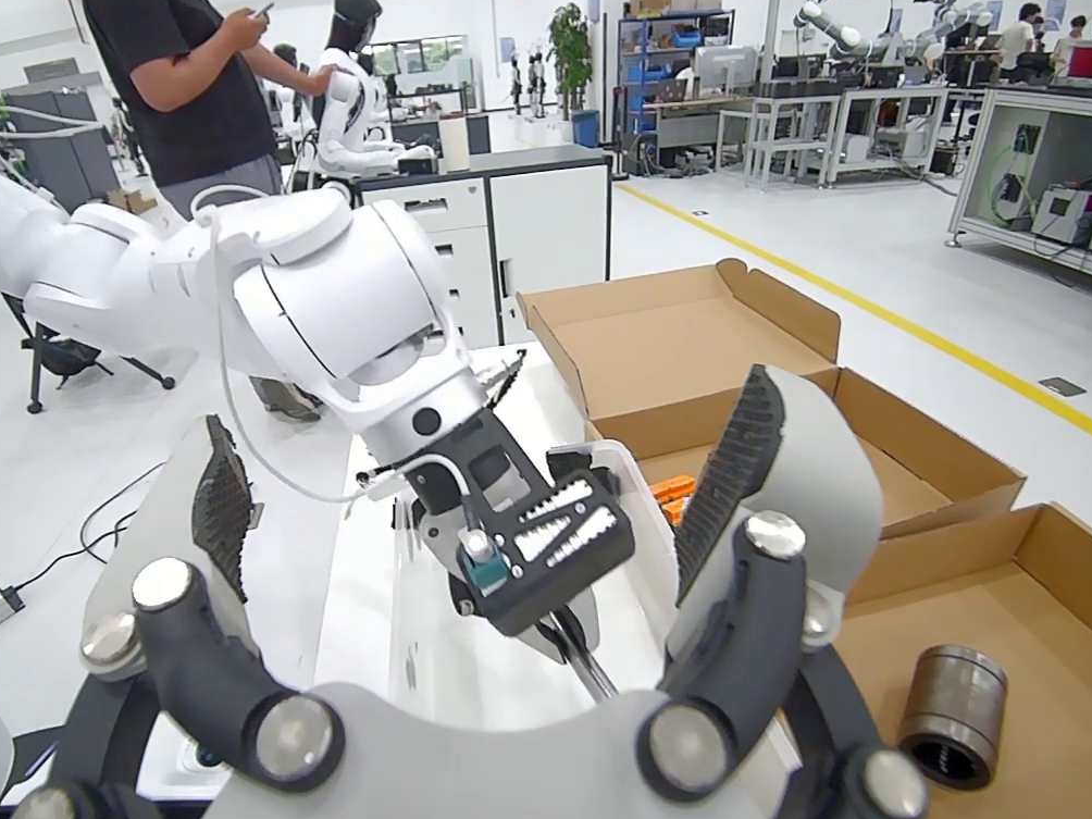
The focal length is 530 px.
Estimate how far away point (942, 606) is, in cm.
39.2
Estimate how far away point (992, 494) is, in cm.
40.5
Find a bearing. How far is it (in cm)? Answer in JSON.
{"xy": [952, 717], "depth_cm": 28.1}
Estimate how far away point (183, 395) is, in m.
2.24
